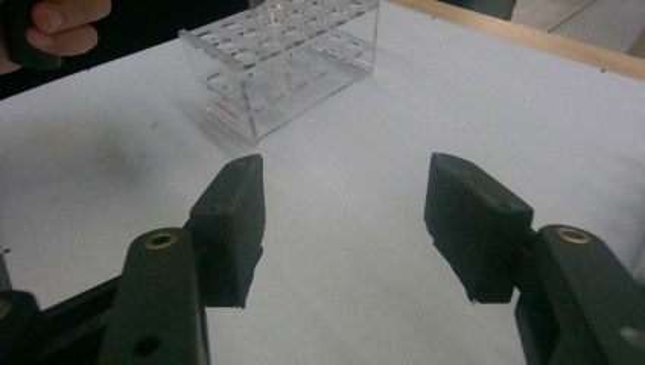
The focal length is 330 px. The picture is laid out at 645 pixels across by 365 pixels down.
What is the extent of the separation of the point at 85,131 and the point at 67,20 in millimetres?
133

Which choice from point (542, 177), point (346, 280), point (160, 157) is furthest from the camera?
point (160, 157)

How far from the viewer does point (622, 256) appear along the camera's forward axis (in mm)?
195

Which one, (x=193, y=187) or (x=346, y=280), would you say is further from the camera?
(x=193, y=187)

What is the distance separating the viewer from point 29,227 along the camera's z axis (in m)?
0.227

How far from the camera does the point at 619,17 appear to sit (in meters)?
1.946

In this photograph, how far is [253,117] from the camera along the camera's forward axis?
255 mm

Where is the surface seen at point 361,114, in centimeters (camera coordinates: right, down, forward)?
(3.5, -6.1, 29.7)

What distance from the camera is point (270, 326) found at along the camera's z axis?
178 millimetres

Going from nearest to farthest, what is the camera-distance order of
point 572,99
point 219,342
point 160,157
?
point 219,342 < point 160,157 < point 572,99

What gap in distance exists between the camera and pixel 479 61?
35.1 cm

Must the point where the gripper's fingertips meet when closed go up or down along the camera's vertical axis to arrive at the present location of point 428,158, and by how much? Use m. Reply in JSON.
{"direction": "up", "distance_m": 0.025}

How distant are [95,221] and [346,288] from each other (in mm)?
179

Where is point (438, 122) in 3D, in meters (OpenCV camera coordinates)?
(0.101, -0.052, 0.286)

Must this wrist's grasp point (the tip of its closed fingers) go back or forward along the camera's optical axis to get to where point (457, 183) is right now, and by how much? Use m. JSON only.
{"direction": "back", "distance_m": 0.025}

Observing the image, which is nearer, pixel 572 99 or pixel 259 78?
pixel 259 78

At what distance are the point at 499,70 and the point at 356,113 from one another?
16.6cm

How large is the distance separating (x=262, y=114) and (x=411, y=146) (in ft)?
0.403

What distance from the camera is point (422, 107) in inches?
11.90

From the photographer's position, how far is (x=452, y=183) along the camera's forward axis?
0.293 feet

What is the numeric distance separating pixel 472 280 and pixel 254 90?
0.211 meters

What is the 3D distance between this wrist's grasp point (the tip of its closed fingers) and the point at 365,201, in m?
0.121

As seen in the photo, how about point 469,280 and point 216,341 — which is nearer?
point 469,280

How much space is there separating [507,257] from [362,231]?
0.460ft

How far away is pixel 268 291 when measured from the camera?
191 mm

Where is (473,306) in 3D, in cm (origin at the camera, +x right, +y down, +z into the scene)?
(8.3, 6.8, 18.0)

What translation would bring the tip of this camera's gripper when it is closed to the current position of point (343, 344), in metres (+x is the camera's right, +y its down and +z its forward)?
(0.002, 0.077, 0.058)
